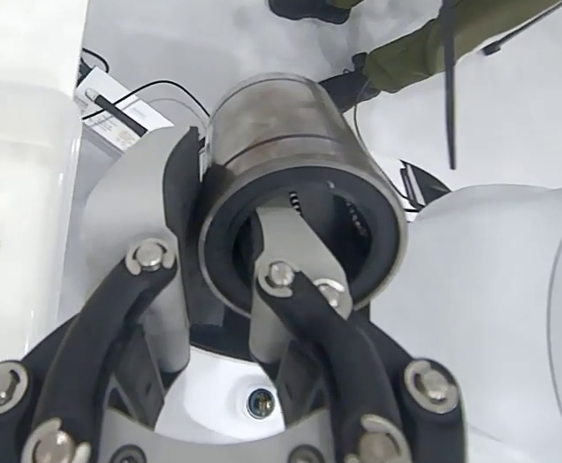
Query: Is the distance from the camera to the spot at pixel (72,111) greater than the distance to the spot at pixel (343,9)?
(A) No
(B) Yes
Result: A
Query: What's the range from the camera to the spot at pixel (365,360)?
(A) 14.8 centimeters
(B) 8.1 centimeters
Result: B
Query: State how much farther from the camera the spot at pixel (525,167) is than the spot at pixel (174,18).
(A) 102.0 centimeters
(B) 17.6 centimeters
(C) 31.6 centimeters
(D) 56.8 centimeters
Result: D
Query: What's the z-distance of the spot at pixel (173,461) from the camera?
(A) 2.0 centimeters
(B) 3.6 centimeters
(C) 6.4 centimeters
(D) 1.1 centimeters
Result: C
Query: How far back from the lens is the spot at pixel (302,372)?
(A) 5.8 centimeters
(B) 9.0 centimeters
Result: B
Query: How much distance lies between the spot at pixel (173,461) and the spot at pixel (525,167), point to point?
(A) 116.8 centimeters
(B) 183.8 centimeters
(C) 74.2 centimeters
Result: B
